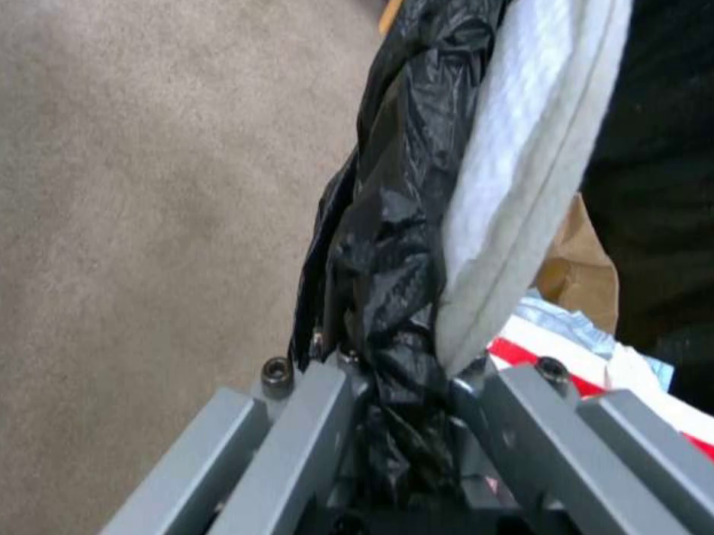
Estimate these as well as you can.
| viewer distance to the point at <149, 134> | 0.634 metres |
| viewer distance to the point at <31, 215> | 0.488 metres |
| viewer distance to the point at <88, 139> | 0.574 metres |
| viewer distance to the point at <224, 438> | 0.078 metres |
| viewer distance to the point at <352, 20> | 1.168 metres |
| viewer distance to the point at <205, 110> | 0.725 metres |
